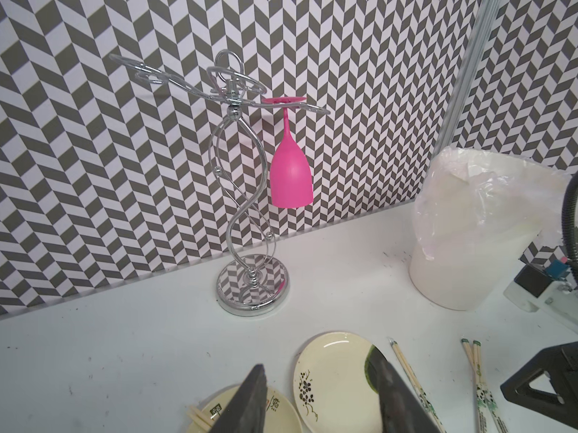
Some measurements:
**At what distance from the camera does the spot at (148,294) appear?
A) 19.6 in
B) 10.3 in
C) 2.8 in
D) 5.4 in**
A

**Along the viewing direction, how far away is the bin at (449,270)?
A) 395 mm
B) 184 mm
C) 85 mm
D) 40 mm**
A

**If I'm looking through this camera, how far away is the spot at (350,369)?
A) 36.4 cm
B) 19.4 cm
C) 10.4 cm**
A

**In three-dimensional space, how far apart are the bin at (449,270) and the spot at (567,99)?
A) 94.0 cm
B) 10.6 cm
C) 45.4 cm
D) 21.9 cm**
C

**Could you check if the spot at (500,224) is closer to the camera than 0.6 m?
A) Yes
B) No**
A

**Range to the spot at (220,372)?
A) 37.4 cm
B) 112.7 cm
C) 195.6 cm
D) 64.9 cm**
A

